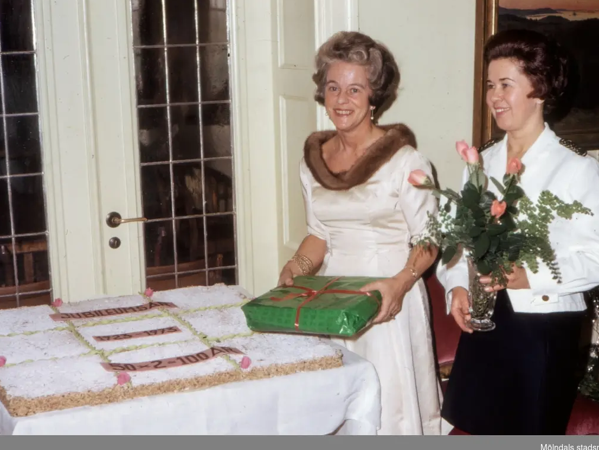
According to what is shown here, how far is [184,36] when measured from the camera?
3840mm

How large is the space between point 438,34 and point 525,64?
4.20 ft

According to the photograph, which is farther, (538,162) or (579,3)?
(579,3)

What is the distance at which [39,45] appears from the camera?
3585mm

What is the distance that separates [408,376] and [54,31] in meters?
2.21

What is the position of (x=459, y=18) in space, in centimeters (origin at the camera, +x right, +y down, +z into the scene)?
(76, -98, 377)

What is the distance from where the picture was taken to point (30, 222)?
3719 mm

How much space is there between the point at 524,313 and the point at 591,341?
1639mm

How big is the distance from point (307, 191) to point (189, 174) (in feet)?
3.52

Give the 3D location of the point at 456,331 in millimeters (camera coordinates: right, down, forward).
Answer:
(708, 478, 3577)

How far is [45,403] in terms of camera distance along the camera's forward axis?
6.52ft

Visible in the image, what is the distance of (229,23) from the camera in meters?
3.92

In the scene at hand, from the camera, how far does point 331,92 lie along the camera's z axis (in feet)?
9.49

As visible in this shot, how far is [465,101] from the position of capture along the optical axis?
3.84 meters

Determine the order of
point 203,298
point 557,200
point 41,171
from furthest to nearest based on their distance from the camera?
point 41,171, point 203,298, point 557,200

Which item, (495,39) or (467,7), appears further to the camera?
(467,7)

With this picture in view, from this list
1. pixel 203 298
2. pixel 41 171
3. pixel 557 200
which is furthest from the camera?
pixel 41 171

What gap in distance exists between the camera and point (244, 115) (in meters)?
4.01

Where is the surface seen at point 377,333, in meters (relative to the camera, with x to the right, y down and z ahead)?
(0.29, 0.39, 2.88)

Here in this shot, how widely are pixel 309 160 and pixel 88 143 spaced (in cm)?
124

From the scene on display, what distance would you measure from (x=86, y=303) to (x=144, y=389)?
84 centimetres

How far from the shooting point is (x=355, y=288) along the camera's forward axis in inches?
99.0

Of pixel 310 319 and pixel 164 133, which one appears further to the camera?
pixel 164 133
